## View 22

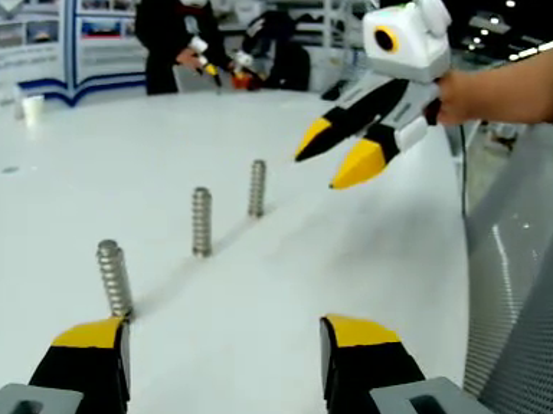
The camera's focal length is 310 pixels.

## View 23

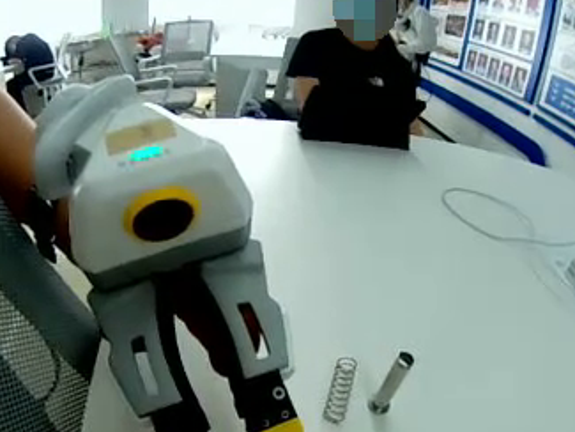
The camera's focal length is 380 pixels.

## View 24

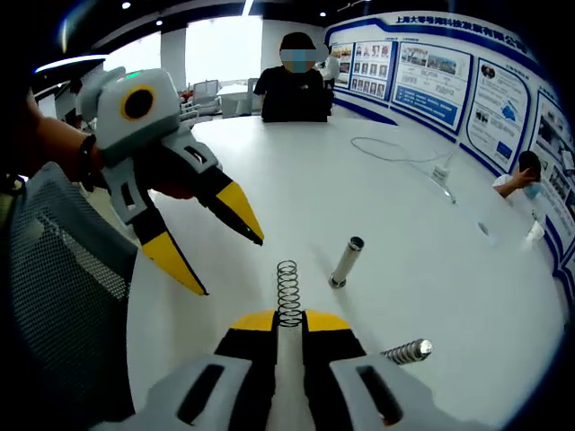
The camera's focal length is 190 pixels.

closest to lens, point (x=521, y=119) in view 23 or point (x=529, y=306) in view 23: point (x=529, y=306) in view 23
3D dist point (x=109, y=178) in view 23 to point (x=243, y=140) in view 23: 57.8 cm
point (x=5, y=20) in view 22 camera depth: 108.8 cm
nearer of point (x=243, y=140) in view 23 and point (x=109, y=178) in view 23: point (x=109, y=178) in view 23
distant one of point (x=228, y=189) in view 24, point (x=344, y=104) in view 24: point (x=344, y=104) in view 24
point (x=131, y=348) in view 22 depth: 15.2 cm
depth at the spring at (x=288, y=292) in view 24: 15.8 cm
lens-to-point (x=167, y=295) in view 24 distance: 14.1 cm
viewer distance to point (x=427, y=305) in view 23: 34.3 cm
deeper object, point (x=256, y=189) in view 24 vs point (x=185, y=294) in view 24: point (x=256, y=189) in view 24
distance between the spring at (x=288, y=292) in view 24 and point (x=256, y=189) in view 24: 16.2 cm
